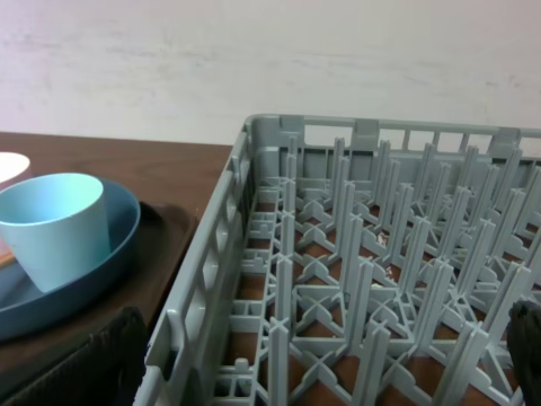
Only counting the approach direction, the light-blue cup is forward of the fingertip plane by 16.0 cm.
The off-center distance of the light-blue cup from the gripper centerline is 18.7 cm to the left.
